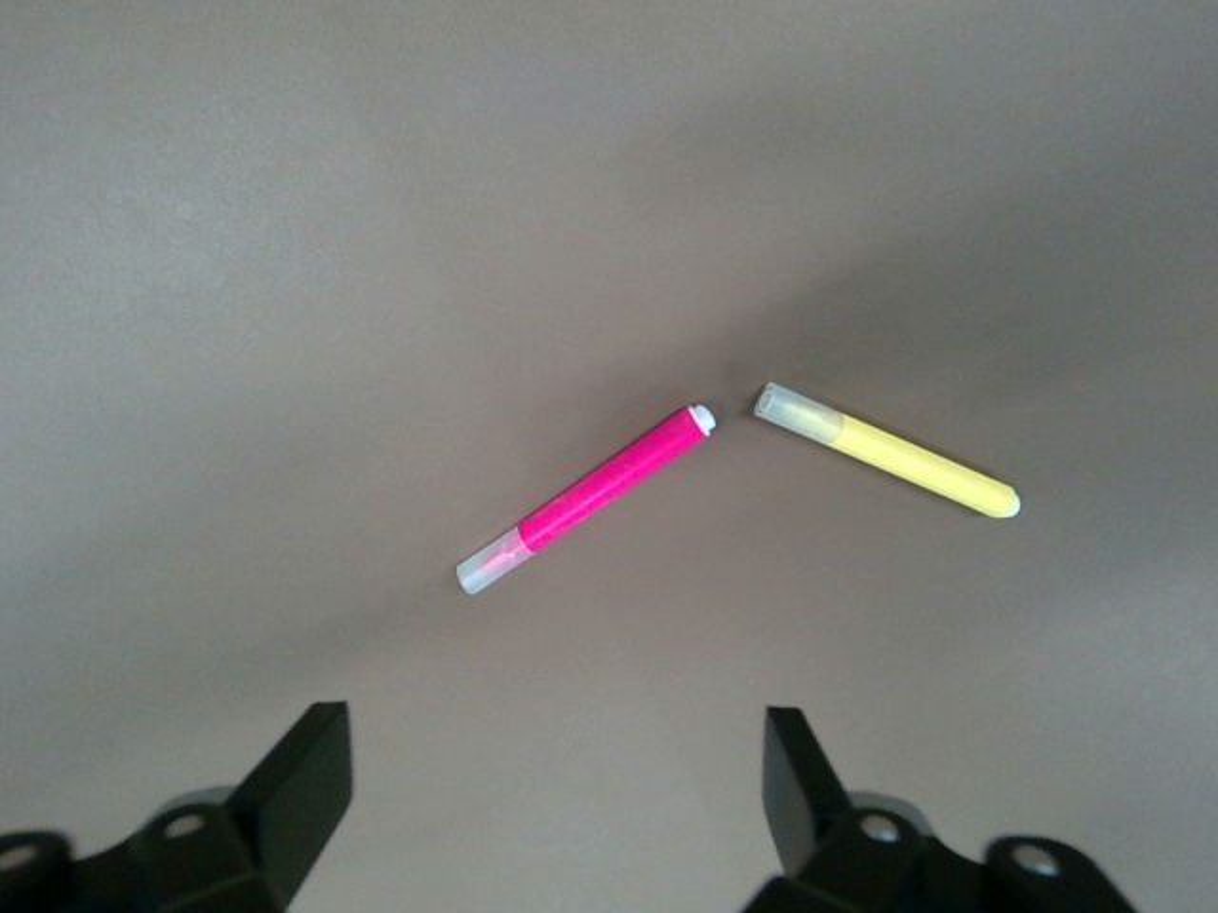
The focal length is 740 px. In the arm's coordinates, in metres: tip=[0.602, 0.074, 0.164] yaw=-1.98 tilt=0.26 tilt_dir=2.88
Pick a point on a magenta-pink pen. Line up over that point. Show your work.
Magenta-pink pen: at (687, 427)
Where the gripper would land: (568, 454)
Offset right in the image: about 0.050 m
Offset up in the image: about 0.014 m
Image right, in the arm's axes = (cos(yaw), sin(yaw)) = (cos(-1.98), sin(-1.98)) = (-0.398, -0.917)
Image up, in the arm's axes = (-sin(yaw), cos(yaw)) = (0.917, -0.398)
Move = offset right * image right + offset up * image up = 0.050 * (-0.398, -0.917) + 0.014 * (0.917, -0.398) = (-0.007, -0.051) m
Target = tip + move = (0.602, 0.074) + (-0.007, -0.051) = (0.595, 0.023) m
Distance to move = sqrt((-0.007)^2 + (-0.051)^2) = 0.051 m
Lined up to begin with (within 0.02 m)? 0.051 >= 0.02, so no
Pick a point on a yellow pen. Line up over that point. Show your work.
Yellow pen: at (796, 413)
Where the gripper would land: (568, 454)
Offset right in the image: about 0.096 m
Offset up in the image: about 0.019 m
Image right, in the arm's axes = (cos(yaw), sin(yaw)) = (cos(-1.98), sin(-1.98)) = (-0.398, -0.917)
Image up, in the arm's axes = (-sin(yaw), cos(yaw)) = (0.917, -0.398)
Move = offset right * image right + offset up * image up = 0.096 * (-0.398, -0.917) + 0.019 * (0.917, -0.398) = (-0.021, -0.096) m
Target = tip + move = (0.602, 0.074) + (-0.021, -0.096) = (0.581, -0.022) m
Distance to move = sqrt((-0.021)^2 + (-0.096)^2) = 0.098 m
Lined up to begin with (within 0.02 m)? 0.098 >= 0.02, so no
